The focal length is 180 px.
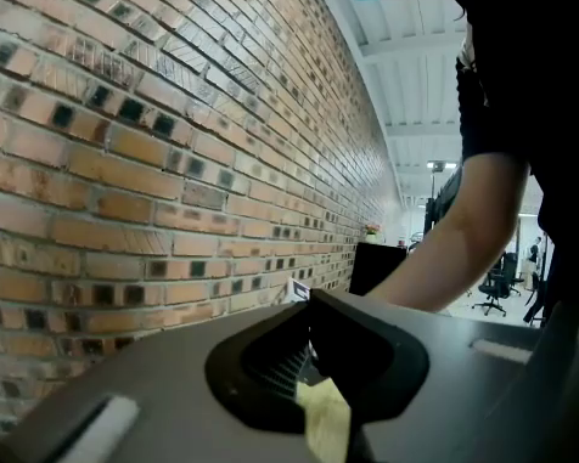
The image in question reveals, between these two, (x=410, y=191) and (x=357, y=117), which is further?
(x=410, y=191)

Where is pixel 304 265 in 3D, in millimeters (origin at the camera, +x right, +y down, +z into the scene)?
(71, 165, 885)

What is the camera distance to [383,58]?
41.24 inches

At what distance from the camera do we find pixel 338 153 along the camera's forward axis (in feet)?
3.260

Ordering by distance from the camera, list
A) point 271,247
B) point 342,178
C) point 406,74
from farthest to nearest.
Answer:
point 406,74 > point 342,178 > point 271,247

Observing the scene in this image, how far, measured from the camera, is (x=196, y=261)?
452 mm

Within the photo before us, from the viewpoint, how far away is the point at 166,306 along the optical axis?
399 mm

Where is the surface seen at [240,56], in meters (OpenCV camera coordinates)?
(-0.162, -0.502, 0.390)

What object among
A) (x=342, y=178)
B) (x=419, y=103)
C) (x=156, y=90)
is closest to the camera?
(x=156, y=90)

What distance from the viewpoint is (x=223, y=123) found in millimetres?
424

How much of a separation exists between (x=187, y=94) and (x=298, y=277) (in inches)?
31.38

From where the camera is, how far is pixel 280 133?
0.595m

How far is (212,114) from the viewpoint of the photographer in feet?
1.290

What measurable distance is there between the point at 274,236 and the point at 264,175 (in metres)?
0.223

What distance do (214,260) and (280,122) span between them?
19.80 inches

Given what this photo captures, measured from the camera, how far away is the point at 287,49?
0.508 meters

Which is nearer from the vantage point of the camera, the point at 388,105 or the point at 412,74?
the point at 412,74

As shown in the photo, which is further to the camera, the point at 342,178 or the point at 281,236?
the point at 342,178

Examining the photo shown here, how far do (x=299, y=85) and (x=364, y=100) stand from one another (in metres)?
1.011

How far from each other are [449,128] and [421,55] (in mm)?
1482

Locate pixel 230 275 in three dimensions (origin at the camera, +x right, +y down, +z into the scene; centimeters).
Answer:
(-17.5, 13.2, 54.4)

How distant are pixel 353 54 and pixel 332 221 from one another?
1.311 metres

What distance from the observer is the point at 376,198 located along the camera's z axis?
1.965m
